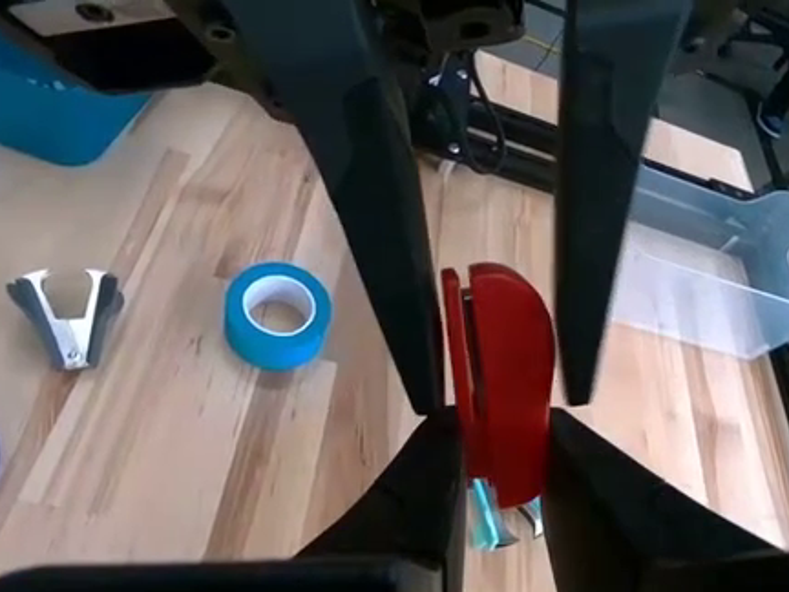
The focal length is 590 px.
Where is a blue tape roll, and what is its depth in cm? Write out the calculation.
Position in the image: (276, 282)
Edge pixels: (278, 264), (278, 370)
Size in the image = 370 − 264 = 106 px
Actual size ≈ 6.6 cm
Depth = focal length × actual size / size in the image = 590 × 6.6 / 106 = 36.7 cm
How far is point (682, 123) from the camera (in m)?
2.499
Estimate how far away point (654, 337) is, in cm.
48.1
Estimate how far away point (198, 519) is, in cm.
29.7
